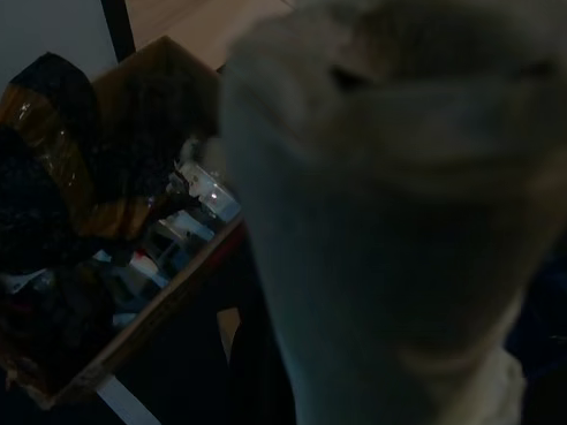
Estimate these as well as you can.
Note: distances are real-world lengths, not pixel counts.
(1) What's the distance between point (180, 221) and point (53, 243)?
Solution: ~20.5 cm
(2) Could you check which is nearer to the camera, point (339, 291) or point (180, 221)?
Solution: point (339, 291)
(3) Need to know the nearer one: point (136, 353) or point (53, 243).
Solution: point (53, 243)
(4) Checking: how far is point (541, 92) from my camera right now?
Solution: ~10.8 cm
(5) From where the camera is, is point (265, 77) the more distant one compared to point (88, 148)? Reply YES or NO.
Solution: NO
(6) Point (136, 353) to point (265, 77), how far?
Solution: ~77.9 cm
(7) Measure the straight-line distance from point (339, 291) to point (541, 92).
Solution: ~7.0 cm
